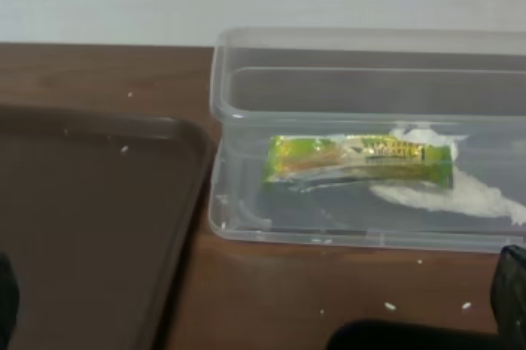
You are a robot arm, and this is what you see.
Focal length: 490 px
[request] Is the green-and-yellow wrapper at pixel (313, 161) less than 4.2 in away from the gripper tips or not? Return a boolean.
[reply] false
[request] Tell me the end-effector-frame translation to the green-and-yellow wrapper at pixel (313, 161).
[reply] 1.9 in to the right, 4.1 in down, 9.2 in forward
